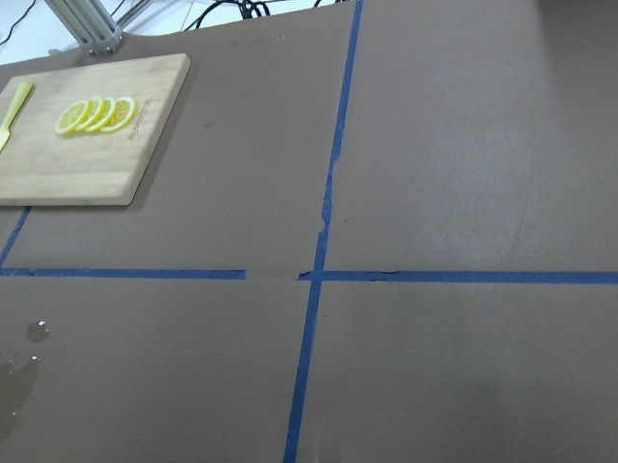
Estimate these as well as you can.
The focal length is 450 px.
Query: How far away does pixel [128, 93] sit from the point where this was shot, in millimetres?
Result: 602mm
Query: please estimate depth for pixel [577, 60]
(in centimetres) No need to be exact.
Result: 45cm
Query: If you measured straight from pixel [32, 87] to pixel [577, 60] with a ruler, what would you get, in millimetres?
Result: 728mm
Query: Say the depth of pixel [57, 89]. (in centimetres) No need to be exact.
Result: 66cm
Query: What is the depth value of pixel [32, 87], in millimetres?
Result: 679mm
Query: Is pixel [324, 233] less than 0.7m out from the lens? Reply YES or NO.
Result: YES
